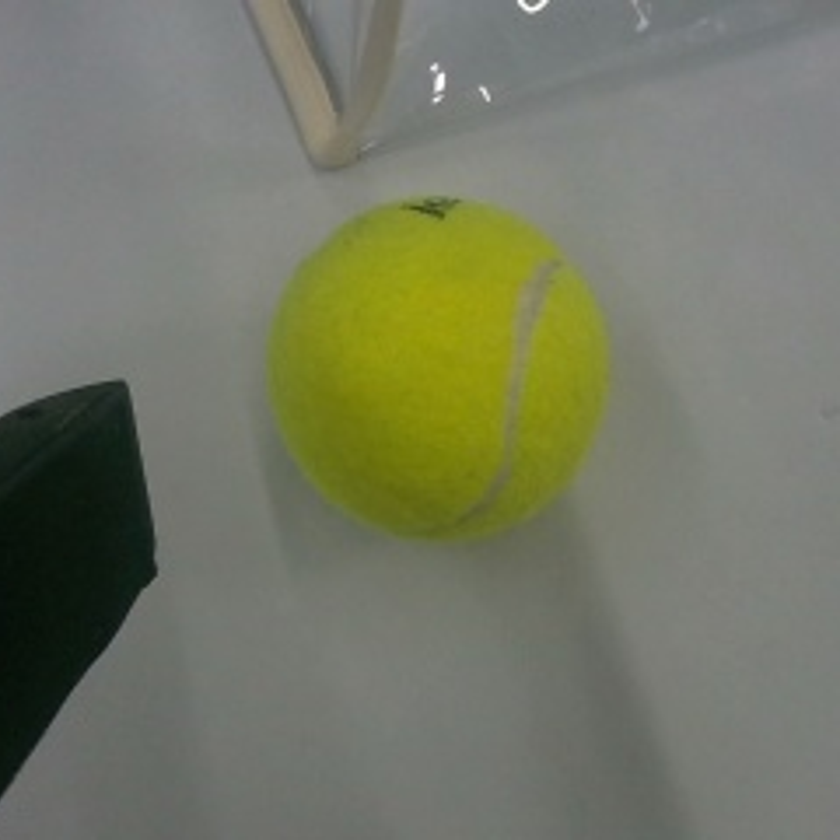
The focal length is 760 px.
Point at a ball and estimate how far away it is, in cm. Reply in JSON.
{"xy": [439, 369], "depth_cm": 12.1}
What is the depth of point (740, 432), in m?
0.19
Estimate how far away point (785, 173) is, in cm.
20.8
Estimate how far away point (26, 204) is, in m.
0.20
